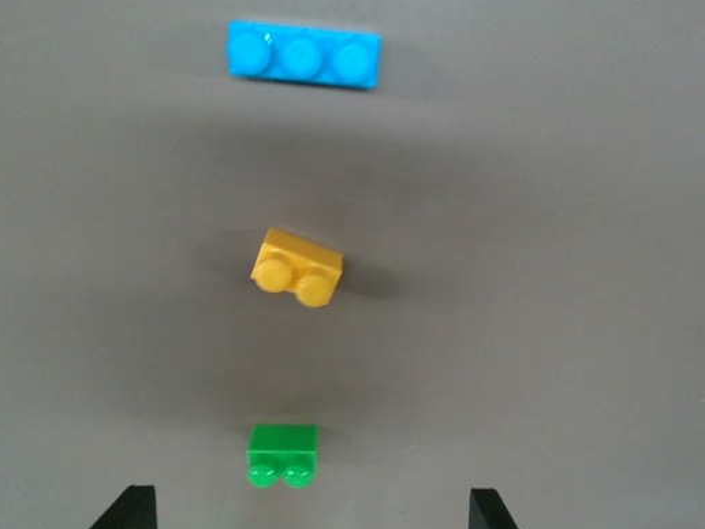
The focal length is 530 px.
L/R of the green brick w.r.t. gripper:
left
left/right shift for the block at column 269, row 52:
left by 3.8 centimetres
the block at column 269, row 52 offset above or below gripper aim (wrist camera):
up by 19.7 centimetres
